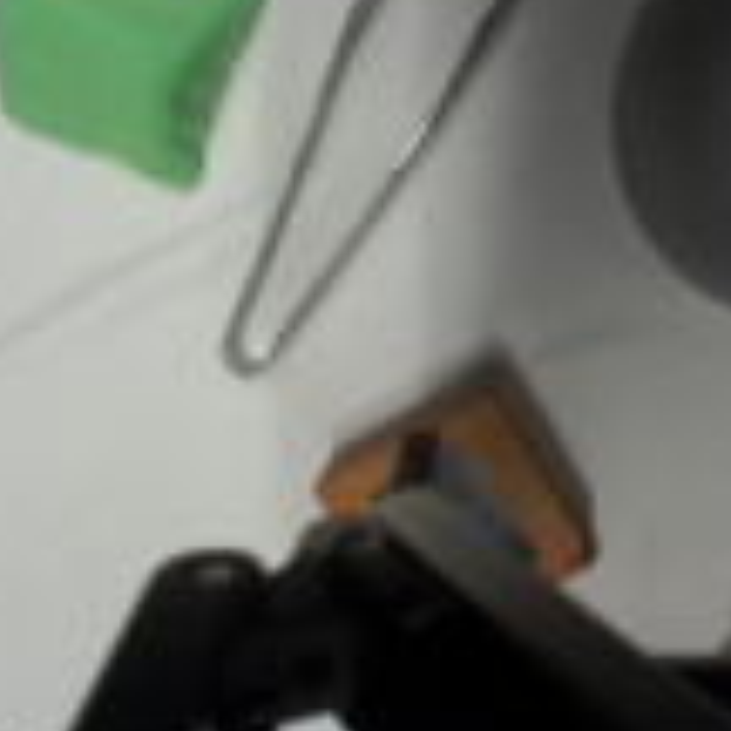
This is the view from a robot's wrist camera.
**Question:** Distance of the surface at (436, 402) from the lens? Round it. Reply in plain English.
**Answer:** I'd say 14 inches.

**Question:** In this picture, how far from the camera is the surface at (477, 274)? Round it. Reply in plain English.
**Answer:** About 14 inches.

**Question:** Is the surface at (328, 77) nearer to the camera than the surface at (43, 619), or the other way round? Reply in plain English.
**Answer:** Pretty sure it's the surface at (328, 77).

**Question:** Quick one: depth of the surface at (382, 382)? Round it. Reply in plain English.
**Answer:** It's roughly 14 inches from the lens.

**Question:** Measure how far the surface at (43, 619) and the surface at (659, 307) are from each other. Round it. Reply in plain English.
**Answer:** 13 inches

